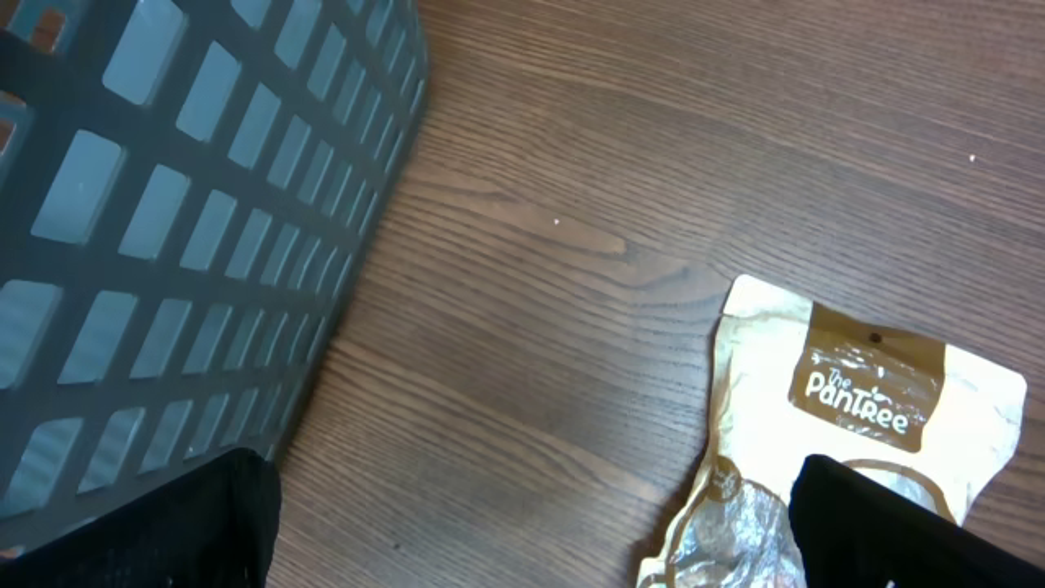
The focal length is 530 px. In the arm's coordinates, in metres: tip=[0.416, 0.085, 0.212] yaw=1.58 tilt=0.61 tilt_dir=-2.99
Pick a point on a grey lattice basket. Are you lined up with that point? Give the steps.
Grey lattice basket: at (208, 116)
Where the gripper would land if lowered straight down: (557, 408)
Gap right in the picture ≈ -0.093 m
Gap up in the picture ≈ 0.091 m
Picture right, in the arm's axes = (cos(yaw), sin(yaw)) = (cos(1.58), sin(1.58)) = (-0.009, 1.000)
Picture up, in the arm's axes = (-sin(yaw), cos(yaw)) = (-1.000, -0.009)
Move = gap right × picture right + gap up × picture up = -0.093 × (-0.009, 1.000) + 0.091 × (-1.000, -0.009) = (-0.090, -0.094) m
Target = tip + move = (0.416, 0.085) + (-0.090, -0.094) = (0.326, -0.009) m
Length of the move = √((-0.090)² + (-0.094)²) = 0.130 m
Lined up (within 0.02 m)? 0.130 ≥ 0.02, so no
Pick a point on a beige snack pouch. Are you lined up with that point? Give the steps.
Beige snack pouch: at (843, 389)
Where the gripper would land if lowered straight down: (557, 408)
Gap right in the picture ≈ 0.150 m
Gap up in the picture ≈ 0.013 m
Picture right, in the arm's axes = (cos(yaw), sin(yaw)) = (cos(1.58), sin(1.58)) = (-0.009, 1.000)
Picture up, in the arm's axes = (-sin(yaw), cos(yaw)) = (-1.000, -0.009)
Move = gap right × picture right + gap up × picture up = 0.150 × (-0.009, 1.000) + 0.013 × (-1.000, -0.009) = (-0.014, 0.150) m
Target = tip + move = (0.416, 0.085) + (-0.014, 0.150) = (0.402, 0.235) m
Length of the move = √((-0.014)² + 0.150²) = 0.151 m
Lined up (within 0.02 m)? 0.151 ≥ 0.02, so no
